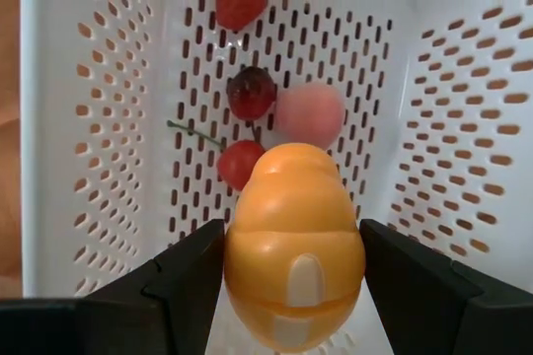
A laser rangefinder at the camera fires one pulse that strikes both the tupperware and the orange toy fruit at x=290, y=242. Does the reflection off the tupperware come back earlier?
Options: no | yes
no
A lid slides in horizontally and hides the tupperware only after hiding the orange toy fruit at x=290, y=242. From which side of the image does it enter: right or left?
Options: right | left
left
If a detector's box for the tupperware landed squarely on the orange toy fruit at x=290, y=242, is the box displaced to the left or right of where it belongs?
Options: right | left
left
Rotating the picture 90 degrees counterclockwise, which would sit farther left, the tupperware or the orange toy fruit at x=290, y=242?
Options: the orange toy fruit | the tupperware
the tupperware
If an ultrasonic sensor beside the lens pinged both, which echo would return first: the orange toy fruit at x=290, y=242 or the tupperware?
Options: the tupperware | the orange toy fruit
the orange toy fruit
